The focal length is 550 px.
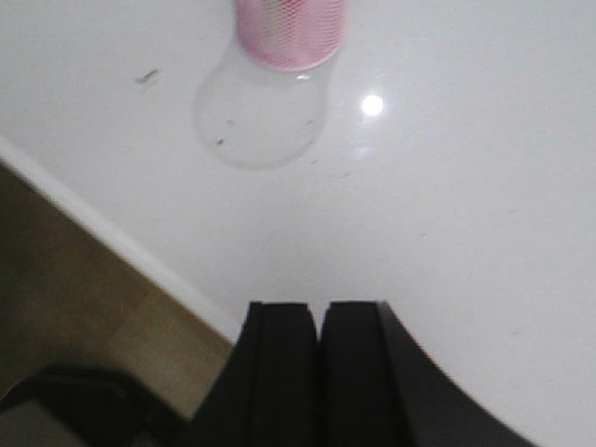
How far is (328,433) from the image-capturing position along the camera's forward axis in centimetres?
8.2

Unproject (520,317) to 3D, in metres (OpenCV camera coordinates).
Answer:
(0.133, 0.056, 0.329)

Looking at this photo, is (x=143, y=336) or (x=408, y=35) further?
(x=143, y=336)

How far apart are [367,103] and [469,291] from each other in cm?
14.5

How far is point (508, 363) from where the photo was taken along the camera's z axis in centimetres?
32.0

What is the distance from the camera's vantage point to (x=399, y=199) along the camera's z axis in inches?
14.00

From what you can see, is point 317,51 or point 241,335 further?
point 317,51

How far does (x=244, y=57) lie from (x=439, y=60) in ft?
0.468

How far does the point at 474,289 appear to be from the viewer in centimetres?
33.5

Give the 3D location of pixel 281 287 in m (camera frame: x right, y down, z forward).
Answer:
(-0.010, 0.039, 0.336)

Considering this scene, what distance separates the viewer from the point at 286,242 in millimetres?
346

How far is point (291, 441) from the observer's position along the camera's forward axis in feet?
0.256

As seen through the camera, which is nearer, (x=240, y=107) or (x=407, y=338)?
(x=407, y=338)

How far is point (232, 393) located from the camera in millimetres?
88

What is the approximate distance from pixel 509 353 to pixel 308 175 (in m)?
0.163

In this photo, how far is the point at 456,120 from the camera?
376mm

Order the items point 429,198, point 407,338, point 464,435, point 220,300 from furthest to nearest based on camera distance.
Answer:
1. point 429,198
2. point 220,300
3. point 407,338
4. point 464,435

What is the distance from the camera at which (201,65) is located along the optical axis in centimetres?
39.1

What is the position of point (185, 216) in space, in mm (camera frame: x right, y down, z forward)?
(-72, -5, 352)

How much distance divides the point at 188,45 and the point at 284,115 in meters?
0.092

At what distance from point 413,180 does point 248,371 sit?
0.934 ft

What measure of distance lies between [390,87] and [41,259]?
1.014 meters

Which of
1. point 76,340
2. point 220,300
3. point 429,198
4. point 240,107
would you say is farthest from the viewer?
point 76,340
